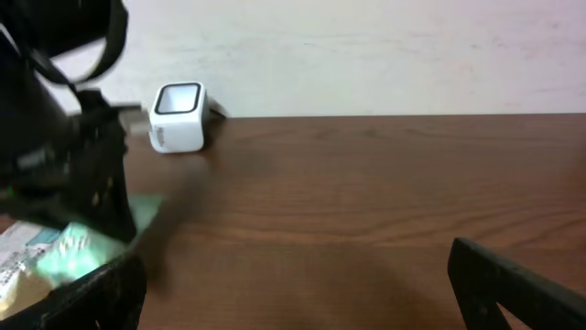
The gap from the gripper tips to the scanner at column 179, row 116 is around 42.8 centimeters.
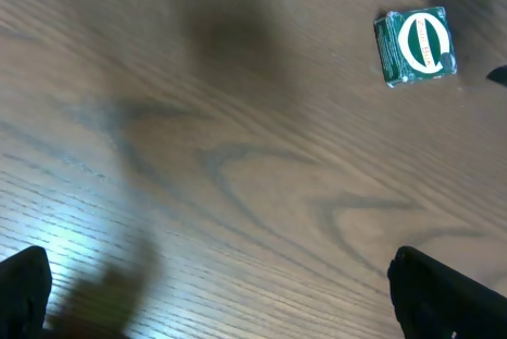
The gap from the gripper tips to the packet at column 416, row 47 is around 31.0 centimeters.
